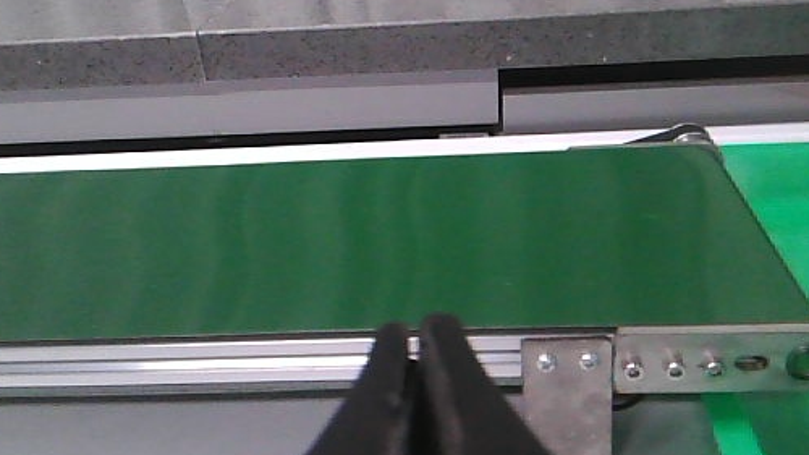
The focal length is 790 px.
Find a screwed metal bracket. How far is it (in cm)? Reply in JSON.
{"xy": [568, 371], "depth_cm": 30.0}
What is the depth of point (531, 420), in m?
0.312
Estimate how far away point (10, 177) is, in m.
0.450
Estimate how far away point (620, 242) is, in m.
0.347
